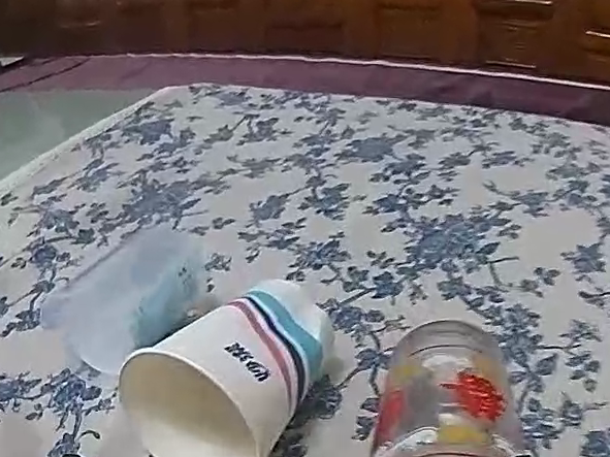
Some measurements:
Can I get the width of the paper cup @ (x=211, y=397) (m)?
Approximately 0.060 meters
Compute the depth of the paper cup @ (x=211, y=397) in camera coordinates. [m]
Approximately 0.246 meters
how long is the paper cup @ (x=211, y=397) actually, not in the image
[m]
Approximately 0.096 meters
